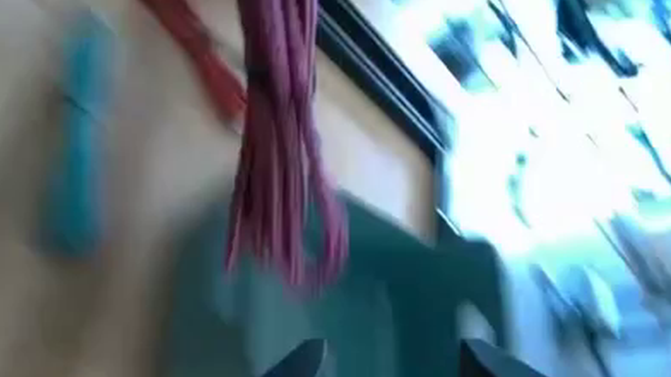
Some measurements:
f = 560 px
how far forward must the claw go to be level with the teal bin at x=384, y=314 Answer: About 37.9cm.
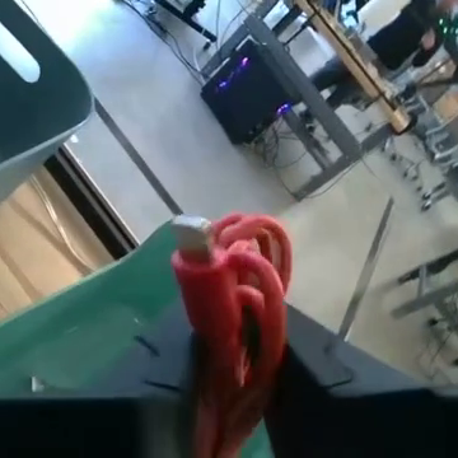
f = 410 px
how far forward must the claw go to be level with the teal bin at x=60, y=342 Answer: About 16.4cm.
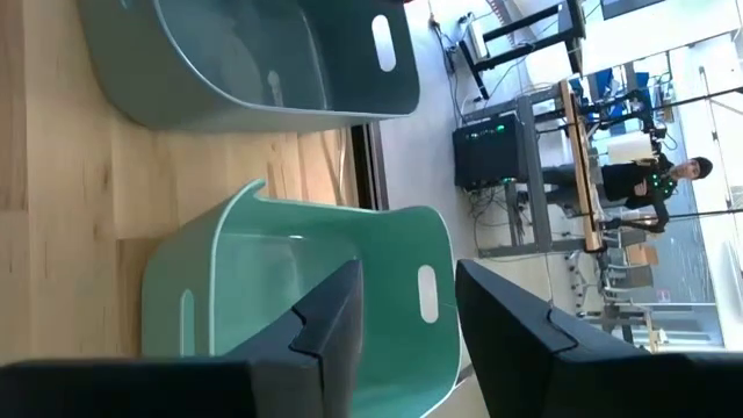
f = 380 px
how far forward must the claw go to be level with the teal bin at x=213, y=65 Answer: About 25.9cm.
